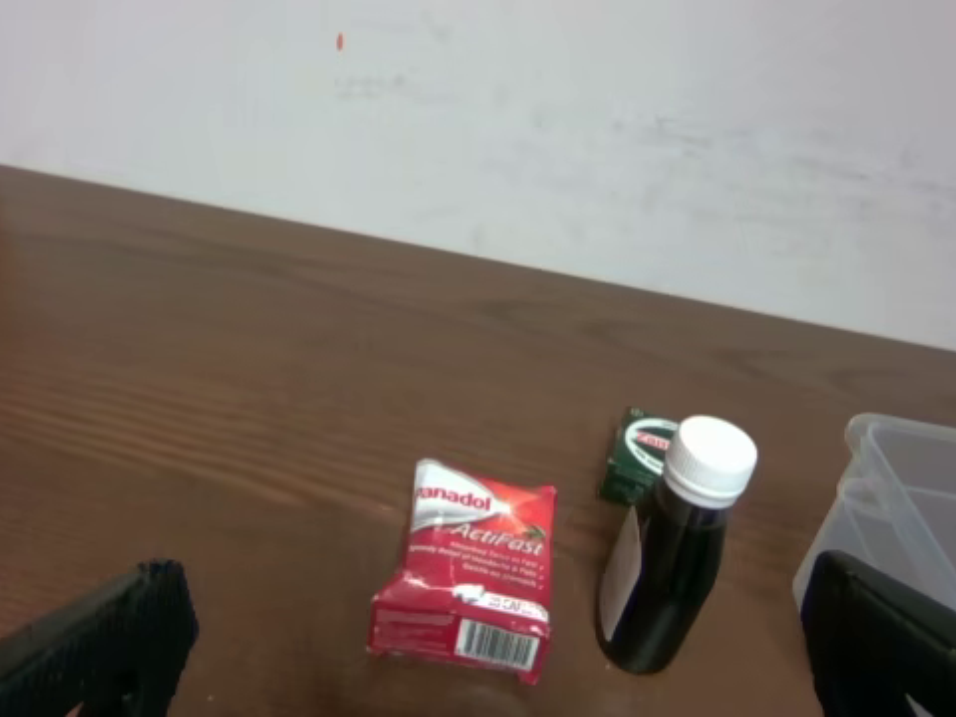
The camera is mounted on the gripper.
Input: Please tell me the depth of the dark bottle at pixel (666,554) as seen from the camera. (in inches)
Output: 9.5 inches
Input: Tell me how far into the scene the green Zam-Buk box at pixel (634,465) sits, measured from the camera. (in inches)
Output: 13.9 inches
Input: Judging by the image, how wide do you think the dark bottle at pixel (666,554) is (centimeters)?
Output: 3.8 centimeters
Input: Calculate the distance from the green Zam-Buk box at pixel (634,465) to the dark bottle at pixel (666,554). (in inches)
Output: 4.5 inches
